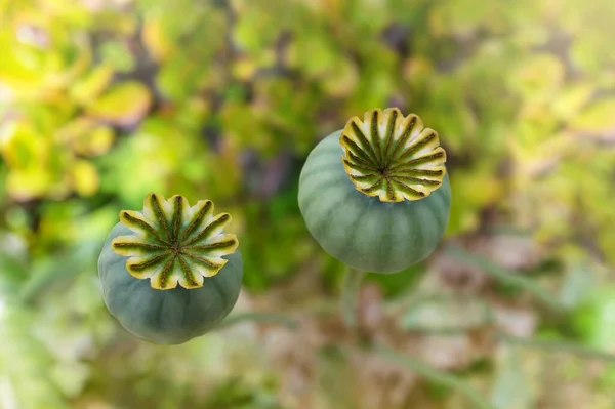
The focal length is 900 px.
To fit around the star-shaped stigma disc at (174, 242), the fingers should spread three centimetres.
The span of the green pod body at (367, 216) along its longest direction is four centimetres.
The range from the camera to the green pod body at (367, 216) is twenty-three centimetres.
The larger green seed pod at (376, 192) is approximately four centimetres in width.
Between the larger green seed pod at (376, 192) and the green leaf at (122, 105), the object deeper in the scene is the green leaf.
The green leaf at (122, 105) is approximately two centimetres in width.
